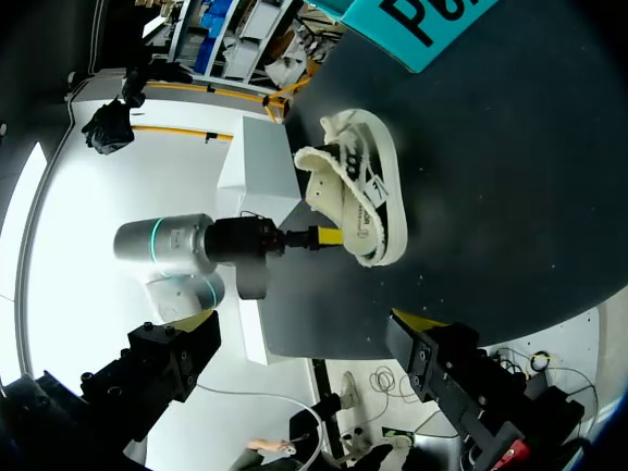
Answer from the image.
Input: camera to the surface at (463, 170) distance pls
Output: 9.0 in
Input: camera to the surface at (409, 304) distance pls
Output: 11.4 in
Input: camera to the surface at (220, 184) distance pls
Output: 33.4 in
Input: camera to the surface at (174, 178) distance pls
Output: 61.7 in
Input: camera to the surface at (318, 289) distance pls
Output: 18.9 in
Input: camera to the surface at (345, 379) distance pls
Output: 53.9 in
